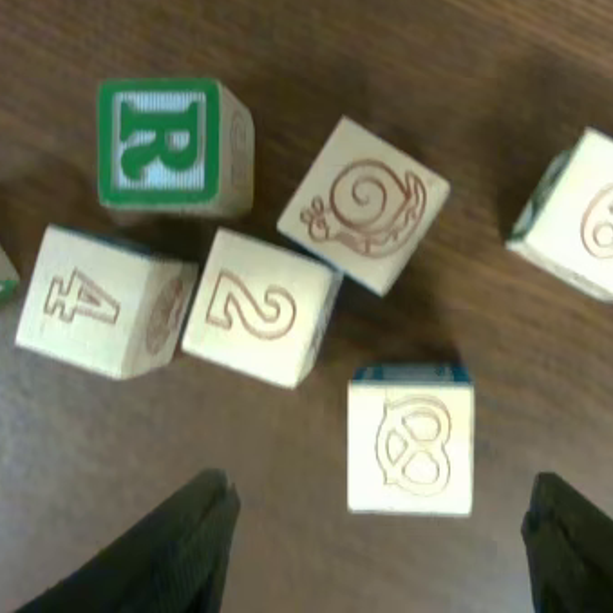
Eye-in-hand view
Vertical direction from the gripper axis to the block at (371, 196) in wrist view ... up
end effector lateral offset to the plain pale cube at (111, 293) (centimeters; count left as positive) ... 6.4
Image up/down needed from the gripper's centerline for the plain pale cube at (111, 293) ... up
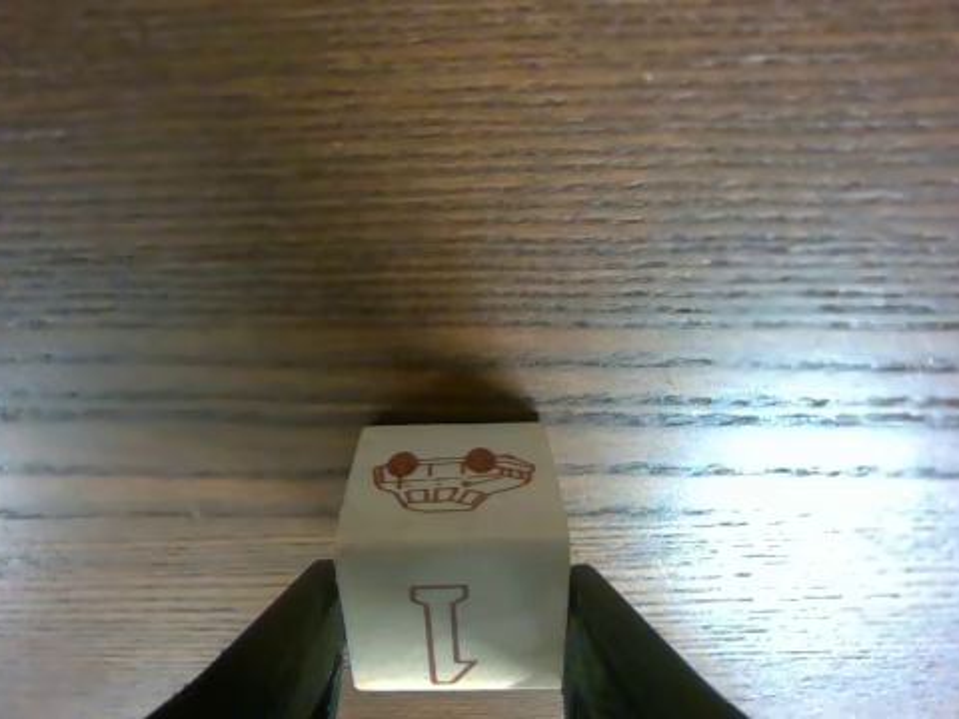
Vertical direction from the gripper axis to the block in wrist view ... up
